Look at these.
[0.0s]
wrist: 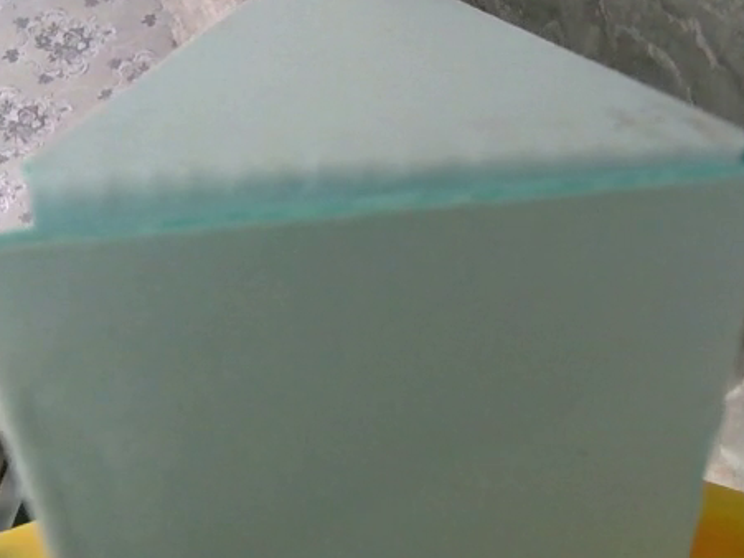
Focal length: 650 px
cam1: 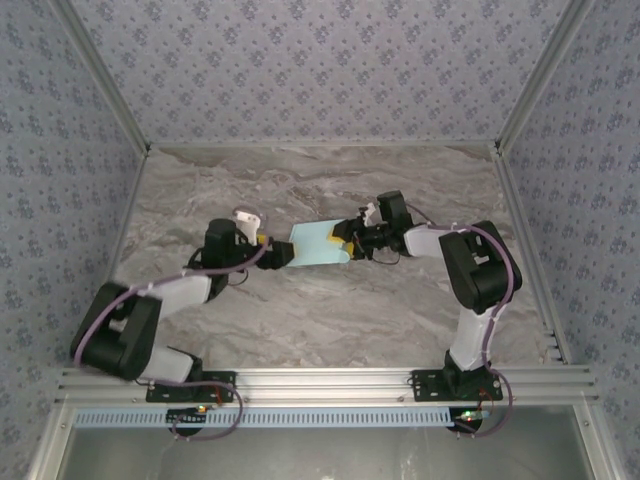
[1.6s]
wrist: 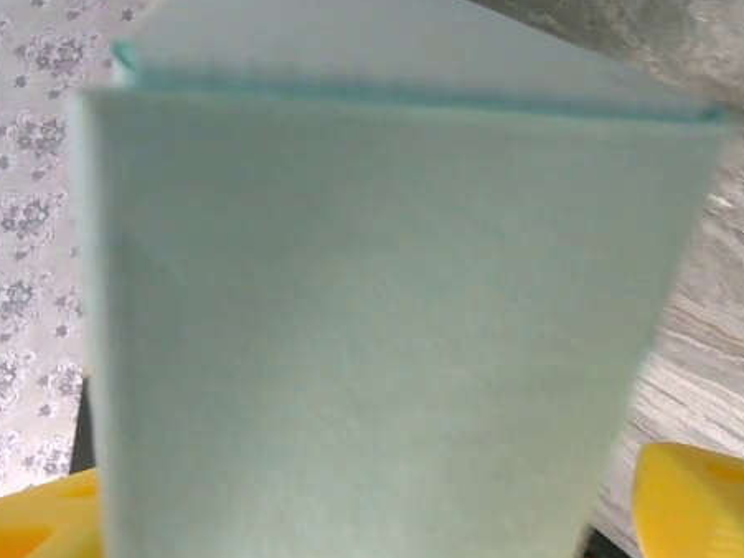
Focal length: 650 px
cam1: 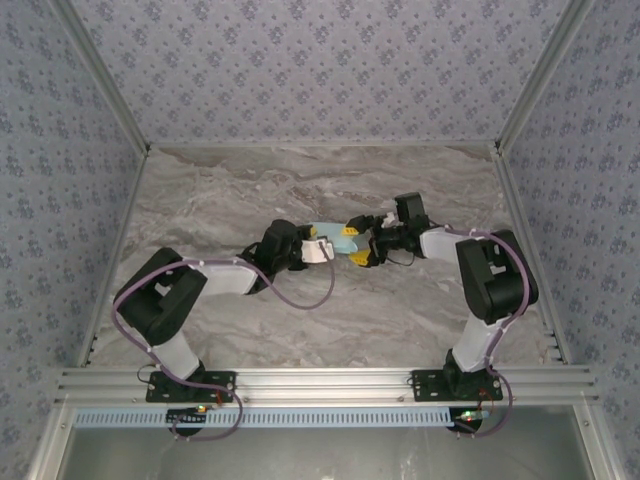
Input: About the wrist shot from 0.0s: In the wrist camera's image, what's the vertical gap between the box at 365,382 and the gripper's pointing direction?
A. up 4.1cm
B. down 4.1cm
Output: A
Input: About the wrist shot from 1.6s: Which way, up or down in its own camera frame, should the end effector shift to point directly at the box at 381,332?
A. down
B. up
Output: B
